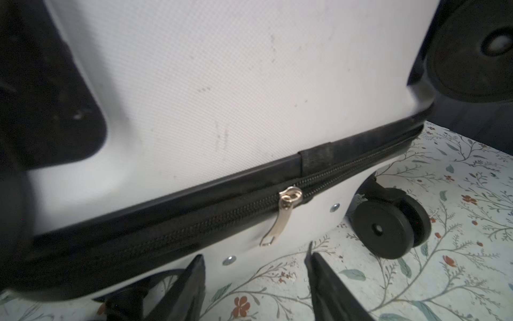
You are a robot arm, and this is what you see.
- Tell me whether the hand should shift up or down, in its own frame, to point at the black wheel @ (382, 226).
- Down
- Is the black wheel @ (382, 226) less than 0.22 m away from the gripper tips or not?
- Yes
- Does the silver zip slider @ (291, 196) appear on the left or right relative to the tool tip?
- Right
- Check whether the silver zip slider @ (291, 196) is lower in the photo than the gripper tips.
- No
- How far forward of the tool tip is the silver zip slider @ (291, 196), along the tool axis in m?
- 0.019 m
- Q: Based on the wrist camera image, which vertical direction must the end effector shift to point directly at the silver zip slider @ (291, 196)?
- Up
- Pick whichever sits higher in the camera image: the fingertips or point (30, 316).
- The fingertips
